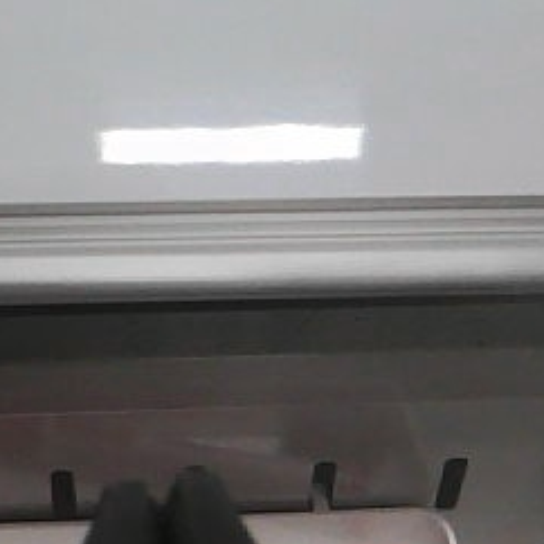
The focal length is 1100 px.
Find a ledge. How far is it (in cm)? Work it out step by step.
Location: (158, 252)
Endpoints: (156, 208), (158, 300)
Size in the image = sqrt((158 - 156)^2 + (300 - 208)^2) = 92 px
Physical size ≈ 1.9 cm
Distance = focal length * physical size / size in the image = 1100 * 1.9 / 92 = 22.7 cm
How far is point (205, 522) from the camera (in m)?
0.100
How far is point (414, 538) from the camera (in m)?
0.352
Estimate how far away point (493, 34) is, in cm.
23.1
